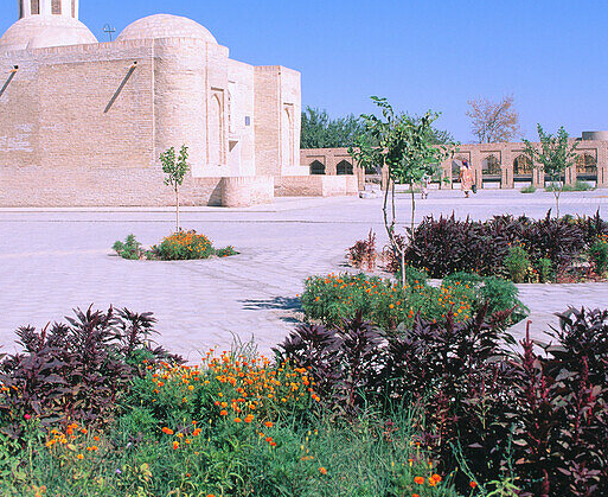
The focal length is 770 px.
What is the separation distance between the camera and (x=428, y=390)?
379 cm

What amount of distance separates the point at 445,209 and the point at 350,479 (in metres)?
21.2

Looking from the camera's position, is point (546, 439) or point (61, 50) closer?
point (546, 439)

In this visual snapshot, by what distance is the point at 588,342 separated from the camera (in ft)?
9.96

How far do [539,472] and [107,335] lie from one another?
2.42 meters

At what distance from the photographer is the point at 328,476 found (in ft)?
10.3

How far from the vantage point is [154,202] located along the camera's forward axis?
30612mm

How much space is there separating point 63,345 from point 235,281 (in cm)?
575

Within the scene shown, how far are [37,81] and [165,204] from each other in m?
8.25

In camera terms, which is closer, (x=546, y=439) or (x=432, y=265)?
(x=546, y=439)

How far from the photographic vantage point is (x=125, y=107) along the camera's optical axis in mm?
30783

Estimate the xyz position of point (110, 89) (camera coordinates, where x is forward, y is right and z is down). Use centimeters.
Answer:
(3084, -800, -656)

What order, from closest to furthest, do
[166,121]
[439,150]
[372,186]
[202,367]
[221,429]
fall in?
[221,429] → [202,367] → [439,150] → [166,121] → [372,186]

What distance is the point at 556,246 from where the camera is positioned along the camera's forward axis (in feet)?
32.2

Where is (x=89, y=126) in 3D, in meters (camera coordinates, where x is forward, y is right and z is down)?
(31.32, -8.99, -5.11)

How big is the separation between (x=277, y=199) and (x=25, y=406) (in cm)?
3140

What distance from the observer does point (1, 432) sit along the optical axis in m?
3.17

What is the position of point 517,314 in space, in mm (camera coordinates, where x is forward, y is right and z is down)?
(5578, 1479, 444)

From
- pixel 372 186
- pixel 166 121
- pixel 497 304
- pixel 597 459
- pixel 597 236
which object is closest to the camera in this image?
pixel 597 459

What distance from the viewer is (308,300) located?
21.7ft

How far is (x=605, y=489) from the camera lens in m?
2.48

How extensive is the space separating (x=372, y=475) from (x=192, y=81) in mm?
29234
